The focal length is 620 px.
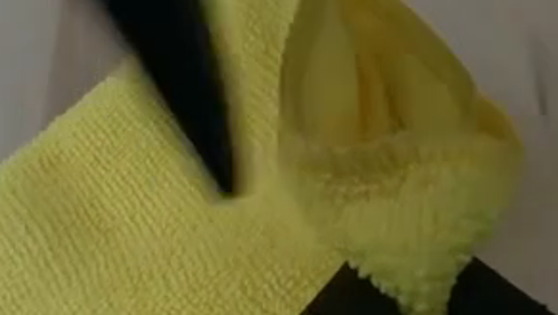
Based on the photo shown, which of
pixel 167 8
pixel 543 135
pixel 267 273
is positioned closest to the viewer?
pixel 167 8

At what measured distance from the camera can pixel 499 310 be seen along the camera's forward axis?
0.072 metres

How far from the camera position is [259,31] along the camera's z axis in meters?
0.157

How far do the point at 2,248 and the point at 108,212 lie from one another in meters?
0.025

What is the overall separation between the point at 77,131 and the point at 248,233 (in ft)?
0.170

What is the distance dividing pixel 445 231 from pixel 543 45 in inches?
4.51

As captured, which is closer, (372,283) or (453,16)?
(372,283)

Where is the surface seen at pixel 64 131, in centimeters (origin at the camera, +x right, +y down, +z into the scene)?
(-5.3, -0.6, 16.2)

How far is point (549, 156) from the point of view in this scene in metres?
0.162

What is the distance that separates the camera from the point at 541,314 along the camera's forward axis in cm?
7.0

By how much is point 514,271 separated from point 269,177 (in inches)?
2.63

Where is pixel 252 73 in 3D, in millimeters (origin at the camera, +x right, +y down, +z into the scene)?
(-6, -20, 154)

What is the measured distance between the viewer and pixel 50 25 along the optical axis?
0.203 metres

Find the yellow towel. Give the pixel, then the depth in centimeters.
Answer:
[87,260], 15.0 centimeters

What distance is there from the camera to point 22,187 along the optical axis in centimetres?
15.8

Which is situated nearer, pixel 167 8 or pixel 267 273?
pixel 167 8

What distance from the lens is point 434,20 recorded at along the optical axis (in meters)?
0.183

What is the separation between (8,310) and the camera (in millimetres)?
148
